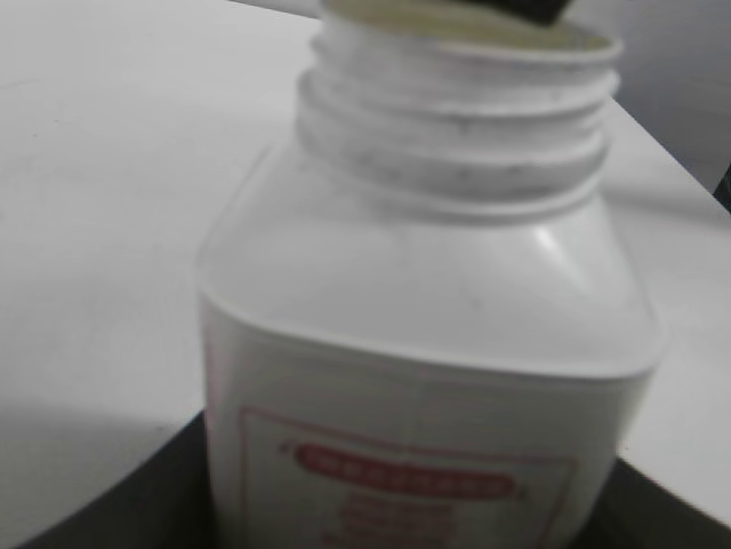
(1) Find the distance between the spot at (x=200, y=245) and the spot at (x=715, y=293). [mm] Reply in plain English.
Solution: approx 247 mm
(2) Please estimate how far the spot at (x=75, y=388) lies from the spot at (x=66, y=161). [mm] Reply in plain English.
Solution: Close to 147 mm.
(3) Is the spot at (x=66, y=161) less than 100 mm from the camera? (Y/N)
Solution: N
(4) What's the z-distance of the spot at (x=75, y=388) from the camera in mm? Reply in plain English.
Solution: The spot at (x=75, y=388) sits about 152 mm away.
